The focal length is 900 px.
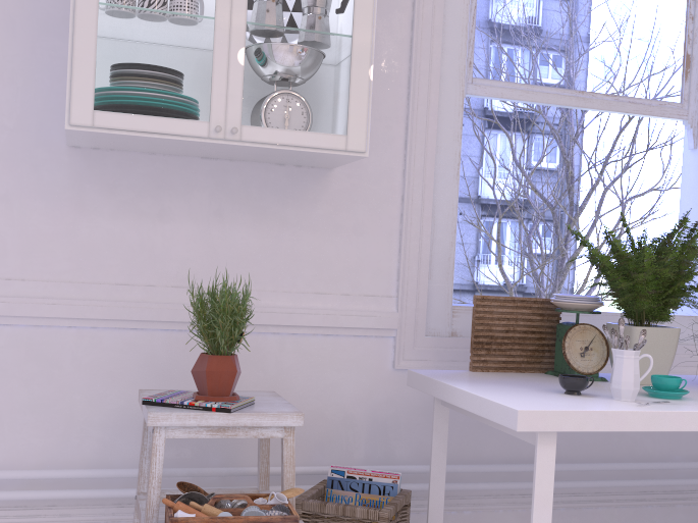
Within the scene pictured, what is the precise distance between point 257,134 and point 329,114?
0.21 m

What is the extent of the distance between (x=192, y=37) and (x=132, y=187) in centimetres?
56

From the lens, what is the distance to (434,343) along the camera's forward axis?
10.0 feet

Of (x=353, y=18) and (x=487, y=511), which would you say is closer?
(x=353, y=18)

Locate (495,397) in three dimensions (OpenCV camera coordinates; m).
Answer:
(0.36, 0.34, 2.22)

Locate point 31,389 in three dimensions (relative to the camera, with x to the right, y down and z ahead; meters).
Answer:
(-0.95, 0.38, 2.70)

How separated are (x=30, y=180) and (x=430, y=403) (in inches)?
57.6

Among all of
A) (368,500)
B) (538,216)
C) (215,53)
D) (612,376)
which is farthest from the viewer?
(538,216)

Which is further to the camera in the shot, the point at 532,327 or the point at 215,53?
the point at 532,327

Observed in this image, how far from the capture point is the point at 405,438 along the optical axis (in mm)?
3034

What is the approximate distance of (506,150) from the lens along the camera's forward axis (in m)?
6.79

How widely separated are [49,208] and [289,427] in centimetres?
101

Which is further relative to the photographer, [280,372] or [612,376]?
[280,372]

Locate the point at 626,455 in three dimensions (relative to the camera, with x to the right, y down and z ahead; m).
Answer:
(1.01, 0.71, 3.27)

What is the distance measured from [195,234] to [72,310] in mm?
432

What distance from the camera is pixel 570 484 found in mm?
3136

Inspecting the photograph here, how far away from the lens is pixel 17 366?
269cm

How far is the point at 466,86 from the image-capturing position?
10.6 feet

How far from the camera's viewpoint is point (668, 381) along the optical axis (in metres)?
2.36

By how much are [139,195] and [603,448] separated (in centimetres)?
186

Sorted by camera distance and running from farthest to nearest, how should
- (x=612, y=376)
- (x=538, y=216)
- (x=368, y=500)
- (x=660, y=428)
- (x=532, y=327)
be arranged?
(x=538, y=216) → (x=532, y=327) → (x=368, y=500) → (x=612, y=376) → (x=660, y=428)

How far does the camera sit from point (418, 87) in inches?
119

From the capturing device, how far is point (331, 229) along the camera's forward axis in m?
2.95
